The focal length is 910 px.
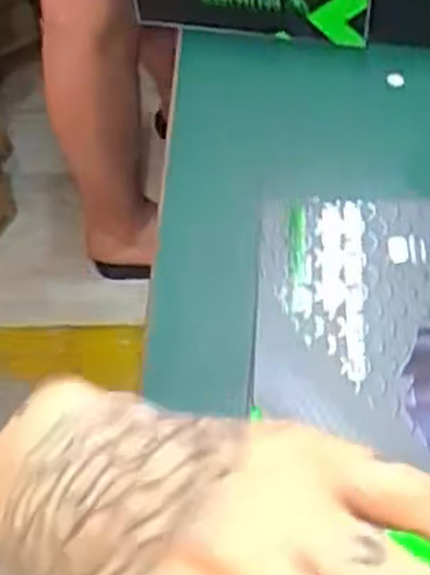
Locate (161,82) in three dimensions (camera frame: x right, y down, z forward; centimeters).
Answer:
(-6.1, -23.6, 103.8)

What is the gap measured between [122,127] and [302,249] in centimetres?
82.2

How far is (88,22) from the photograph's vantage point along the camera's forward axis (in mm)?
988

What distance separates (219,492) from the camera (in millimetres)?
219

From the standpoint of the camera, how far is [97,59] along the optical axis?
1.053 meters

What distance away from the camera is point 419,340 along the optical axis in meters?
0.348

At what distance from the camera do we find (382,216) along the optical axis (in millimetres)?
378

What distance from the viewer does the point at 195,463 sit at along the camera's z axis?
230 millimetres

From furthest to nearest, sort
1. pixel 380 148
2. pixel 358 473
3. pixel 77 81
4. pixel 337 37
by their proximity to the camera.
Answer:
pixel 77 81 → pixel 380 148 → pixel 337 37 → pixel 358 473

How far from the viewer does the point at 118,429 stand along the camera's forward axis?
25.6 cm

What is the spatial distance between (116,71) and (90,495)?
87.6 centimetres

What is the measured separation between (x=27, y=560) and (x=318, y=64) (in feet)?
1.430

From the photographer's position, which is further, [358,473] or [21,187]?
[21,187]

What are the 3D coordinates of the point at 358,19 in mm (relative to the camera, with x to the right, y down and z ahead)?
(92, -172, 569)

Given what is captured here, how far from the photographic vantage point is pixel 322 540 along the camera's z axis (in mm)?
210

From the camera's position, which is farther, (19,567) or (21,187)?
(21,187)

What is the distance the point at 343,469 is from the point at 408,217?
176 mm

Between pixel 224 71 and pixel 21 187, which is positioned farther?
pixel 21 187

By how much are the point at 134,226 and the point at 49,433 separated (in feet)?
3.448

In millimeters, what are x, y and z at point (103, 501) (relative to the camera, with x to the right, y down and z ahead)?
(-28, 53, 235)

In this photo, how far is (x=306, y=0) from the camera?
1.856 feet

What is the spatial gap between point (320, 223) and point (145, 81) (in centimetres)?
70.6

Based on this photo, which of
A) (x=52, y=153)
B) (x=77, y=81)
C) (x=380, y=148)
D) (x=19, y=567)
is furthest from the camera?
(x=52, y=153)
